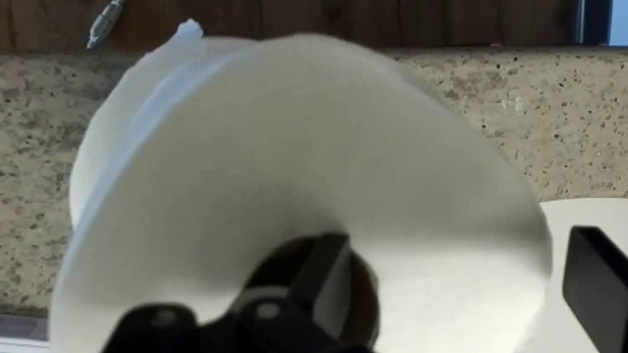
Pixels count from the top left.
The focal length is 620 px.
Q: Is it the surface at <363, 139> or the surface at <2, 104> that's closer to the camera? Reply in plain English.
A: Depth-wise, of the surface at <363, 139> and the surface at <2, 104>, the nearer is the surface at <363, 139>.
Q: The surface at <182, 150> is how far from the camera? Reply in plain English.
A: The surface at <182, 150> has a depth from the camera of 14.2 cm.
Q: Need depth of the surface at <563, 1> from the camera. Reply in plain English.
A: The distance between the lens and the surface at <563, 1> is 124.7 cm.
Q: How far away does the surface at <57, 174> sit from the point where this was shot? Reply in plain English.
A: The camera is separated from the surface at <57, 174> by 36.7 cm.
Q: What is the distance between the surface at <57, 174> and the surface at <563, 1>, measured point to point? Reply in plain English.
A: The segment joining the surface at <57, 174> and the surface at <563, 1> has a length of 115.3 cm.
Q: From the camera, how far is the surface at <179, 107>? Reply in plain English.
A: The camera's distance to the surface at <179, 107> comes out to 14.0 cm.
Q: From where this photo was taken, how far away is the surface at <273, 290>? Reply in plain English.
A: Judging by eye, the surface at <273, 290> is 12.9 cm from the camera.
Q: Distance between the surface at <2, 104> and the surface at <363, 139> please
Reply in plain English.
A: The distance of the surface at <2, 104> from the surface at <363, 139> is about 28.3 cm.
